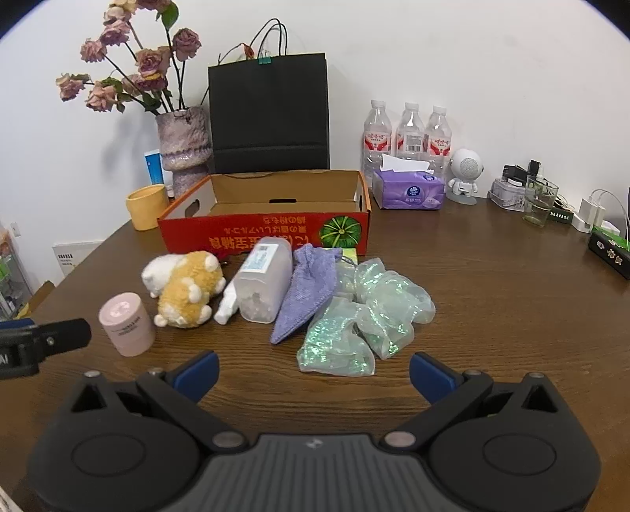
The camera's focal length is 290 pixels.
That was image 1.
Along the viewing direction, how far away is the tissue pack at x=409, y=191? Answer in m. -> 0.549m
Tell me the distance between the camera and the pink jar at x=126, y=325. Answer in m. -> 0.257m
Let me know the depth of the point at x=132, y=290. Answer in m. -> 0.380m
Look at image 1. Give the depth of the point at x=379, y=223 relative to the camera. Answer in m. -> 0.527m
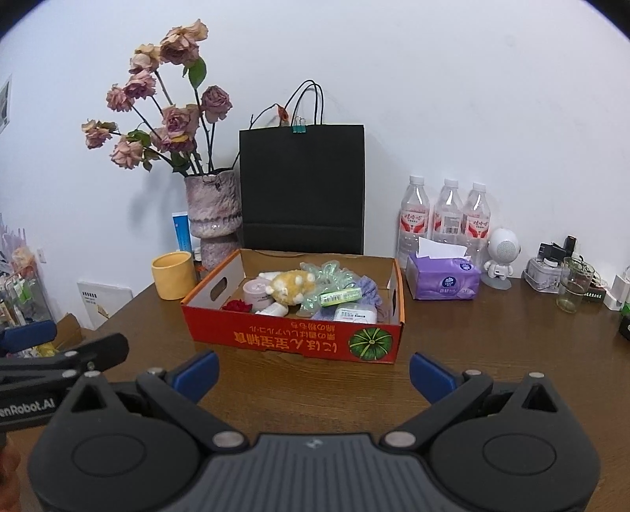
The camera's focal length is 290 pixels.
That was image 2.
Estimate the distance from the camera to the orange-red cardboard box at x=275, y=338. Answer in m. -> 0.409m
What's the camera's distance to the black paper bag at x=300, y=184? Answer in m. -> 0.546m
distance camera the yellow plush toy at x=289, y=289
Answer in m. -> 0.471m
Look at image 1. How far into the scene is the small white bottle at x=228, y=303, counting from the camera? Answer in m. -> 0.313m
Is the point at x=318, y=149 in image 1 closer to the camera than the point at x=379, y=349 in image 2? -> No
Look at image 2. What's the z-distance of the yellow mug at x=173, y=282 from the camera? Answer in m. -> 0.559m
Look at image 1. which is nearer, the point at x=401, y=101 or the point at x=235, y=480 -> The point at x=235, y=480
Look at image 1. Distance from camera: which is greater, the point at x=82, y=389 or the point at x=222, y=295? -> The point at x=222, y=295
